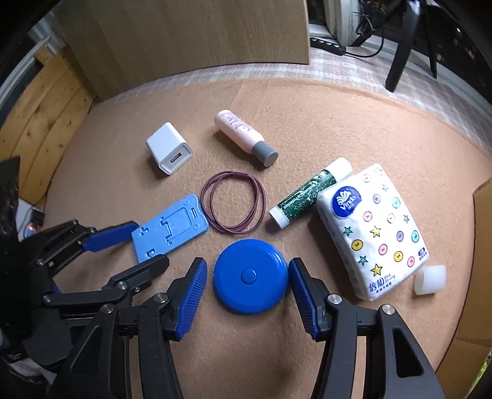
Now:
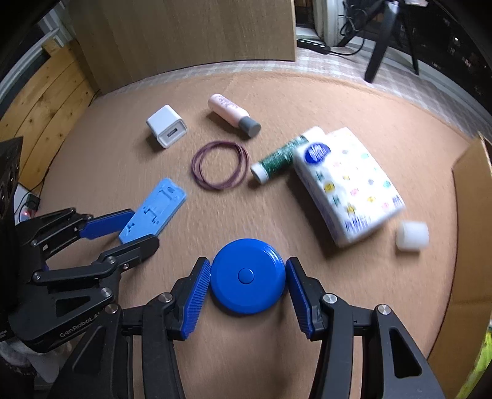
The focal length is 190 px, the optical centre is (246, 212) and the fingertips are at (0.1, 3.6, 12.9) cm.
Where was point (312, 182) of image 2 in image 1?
[339, 235]
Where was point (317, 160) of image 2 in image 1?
[346, 211]
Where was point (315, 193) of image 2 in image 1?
[341, 246]
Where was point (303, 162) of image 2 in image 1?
[330, 211]
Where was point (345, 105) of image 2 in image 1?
[369, 122]
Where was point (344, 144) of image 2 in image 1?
[375, 188]
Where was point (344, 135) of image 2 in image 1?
[375, 174]
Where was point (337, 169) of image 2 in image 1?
[367, 222]
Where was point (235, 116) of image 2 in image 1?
[247, 141]
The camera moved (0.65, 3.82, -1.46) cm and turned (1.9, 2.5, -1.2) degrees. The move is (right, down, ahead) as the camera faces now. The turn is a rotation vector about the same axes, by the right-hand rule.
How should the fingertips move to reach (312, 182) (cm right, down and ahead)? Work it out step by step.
Same point in image 1: (339, 235)
Lens distortion: small
Without the rotation = (339, 235) rotated by (-1.9, -2.5, 1.2) degrees = (329, 243)
Shift in y = 243 - 182 = 61 px
Pixels from centre = 243 - 212 = 31 px
Depth = (focal length * move down - pixels from centre * move ahead) / shift = (190 * 3.82 - 31 * (-1.46)) / 61 = (725.8 - (-45.26)) / 61 = 771.06 / 61 = 12.6 cm
Right of the camera ≈ 4.6 cm
Down from the camera ≈ -2.1 cm
From the fingertips = (right, down, depth) - fingertips = (4.6, -2.1, 12.6) - (0.1, 3.6, 12.9) = (4.5, -5.7, -0.3) cm
Would the fingertips close on that exact spot? no
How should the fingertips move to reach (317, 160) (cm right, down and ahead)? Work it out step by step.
Same point in image 1: (346, 211)
Lens distortion: too large to triangulate
Depth ≈ 11.7 cm
Right of the camera ≈ 4.7 cm
Down from the camera ≈ -3.5 cm
From the fingertips = (right, down, depth) - fingertips = (4.7, -3.5, 11.7) - (0.1, 3.6, 12.9) = (4.6, -7.1, -1.2) cm
Would the fingertips close on that exact spot? no
